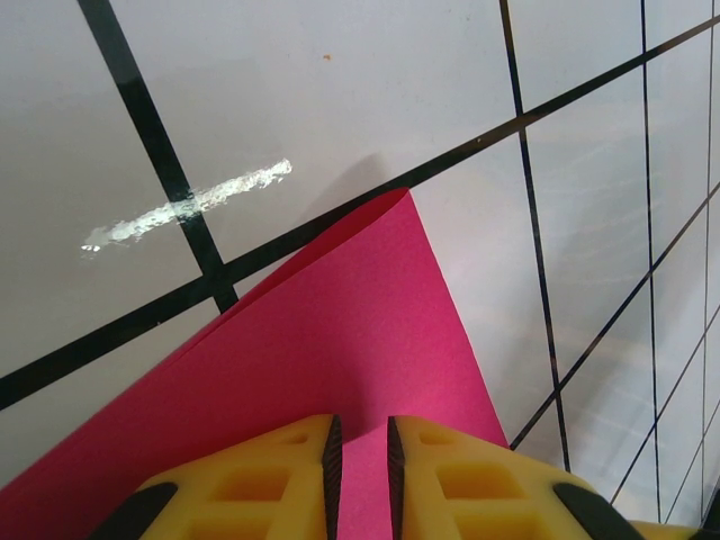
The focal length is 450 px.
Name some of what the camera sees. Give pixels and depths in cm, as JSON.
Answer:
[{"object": "sheet", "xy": [339, 339], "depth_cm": 8.9}, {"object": "chalky scuff", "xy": [186, 206], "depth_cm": 7.1}]

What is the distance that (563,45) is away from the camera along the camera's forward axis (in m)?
0.139

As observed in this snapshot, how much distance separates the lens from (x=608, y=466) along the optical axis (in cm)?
21.4

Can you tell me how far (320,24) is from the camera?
82 millimetres

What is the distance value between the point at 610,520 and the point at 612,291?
15.8 cm

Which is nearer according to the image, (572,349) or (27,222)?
(27,222)

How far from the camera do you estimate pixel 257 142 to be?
0.253ft

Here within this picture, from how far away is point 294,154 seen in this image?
82mm

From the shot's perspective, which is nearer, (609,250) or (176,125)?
(176,125)

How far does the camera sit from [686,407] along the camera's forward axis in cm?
30.3

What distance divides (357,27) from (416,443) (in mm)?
79

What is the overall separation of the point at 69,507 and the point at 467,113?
0.113 m

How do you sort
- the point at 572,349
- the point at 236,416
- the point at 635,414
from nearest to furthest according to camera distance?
the point at 236,416 → the point at 572,349 → the point at 635,414

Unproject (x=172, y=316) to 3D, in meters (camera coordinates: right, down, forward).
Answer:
(-0.030, 0.007, 0.071)

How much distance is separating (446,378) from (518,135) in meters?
0.073

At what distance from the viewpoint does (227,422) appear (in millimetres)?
76

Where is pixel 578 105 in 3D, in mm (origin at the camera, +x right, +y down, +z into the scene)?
(75, -57, 151)

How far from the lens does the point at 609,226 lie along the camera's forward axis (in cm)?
17.9
